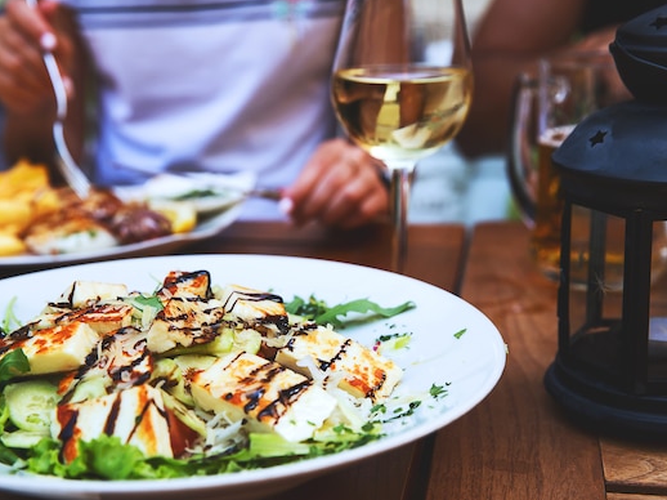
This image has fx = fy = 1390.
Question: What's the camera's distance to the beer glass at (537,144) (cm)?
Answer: 98 centimetres

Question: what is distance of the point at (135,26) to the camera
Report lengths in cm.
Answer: 152 centimetres

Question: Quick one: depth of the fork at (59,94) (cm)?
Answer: 131 centimetres

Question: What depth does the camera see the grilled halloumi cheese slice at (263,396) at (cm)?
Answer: 65 centimetres

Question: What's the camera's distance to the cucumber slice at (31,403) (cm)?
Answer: 67 centimetres

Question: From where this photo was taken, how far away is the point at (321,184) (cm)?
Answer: 110 centimetres

